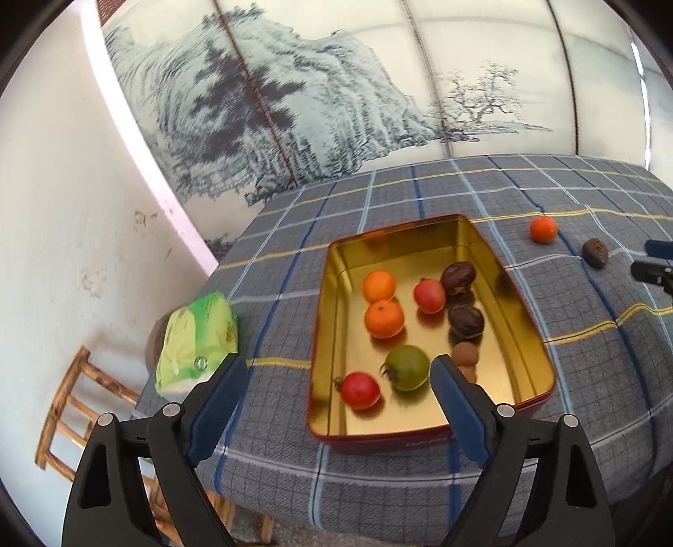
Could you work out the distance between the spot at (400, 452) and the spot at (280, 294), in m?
Roughly 0.263 metres.

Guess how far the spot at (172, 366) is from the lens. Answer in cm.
Roughly 23.2 centimetres.

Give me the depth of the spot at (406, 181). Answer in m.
Roughly 0.523 metres.

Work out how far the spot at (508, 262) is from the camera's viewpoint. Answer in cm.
Roughly 26.5 centimetres.

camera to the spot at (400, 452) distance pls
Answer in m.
Roughly 0.165 metres.

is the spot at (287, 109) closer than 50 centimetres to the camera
No.

